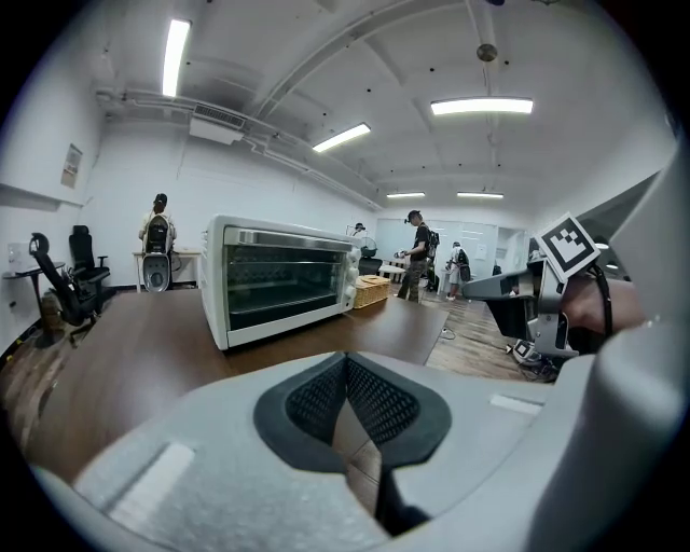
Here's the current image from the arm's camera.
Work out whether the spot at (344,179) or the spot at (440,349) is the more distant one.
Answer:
the spot at (344,179)
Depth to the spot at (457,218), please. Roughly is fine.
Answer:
4.5 m
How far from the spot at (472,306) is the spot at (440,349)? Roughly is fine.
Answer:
2.8 m
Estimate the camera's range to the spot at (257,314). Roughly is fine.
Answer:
0.3 m
